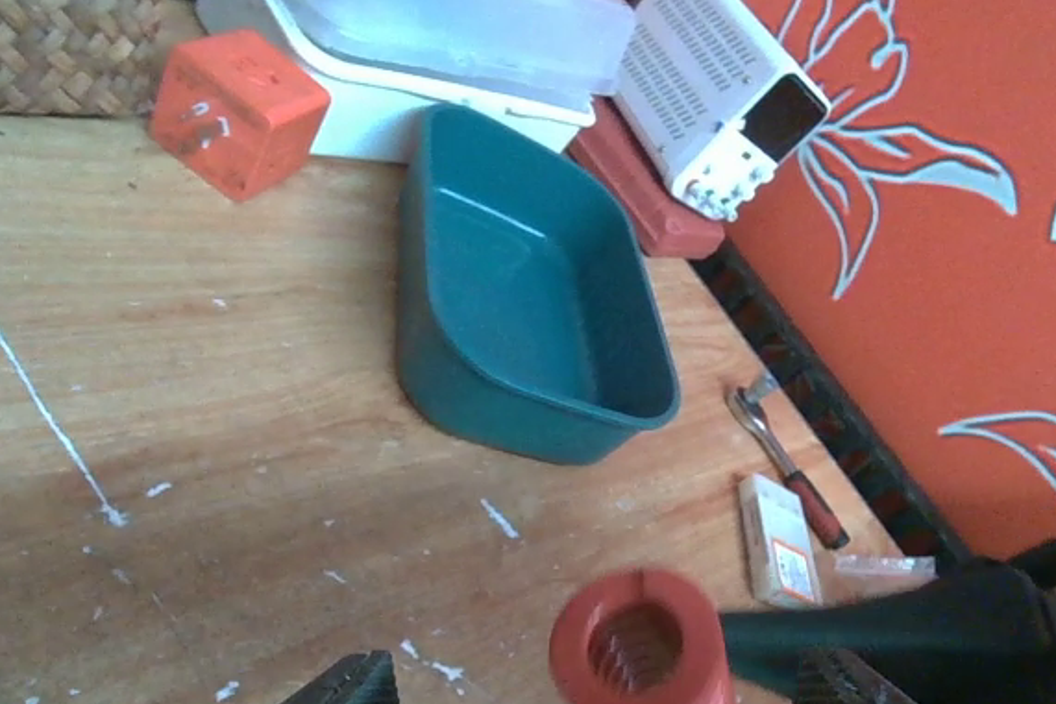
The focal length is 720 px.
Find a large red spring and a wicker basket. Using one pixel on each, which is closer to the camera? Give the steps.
Large red spring: at (637, 647), depth ≈ 13.2 cm
Wicker basket: at (69, 41), depth ≈ 31.8 cm
Comparison: 13.2 < 31.8
Answer: large red spring
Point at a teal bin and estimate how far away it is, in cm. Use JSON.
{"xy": [533, 355], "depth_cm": 47.3}
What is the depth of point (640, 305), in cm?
47.8
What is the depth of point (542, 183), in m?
0.53
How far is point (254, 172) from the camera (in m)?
0.38
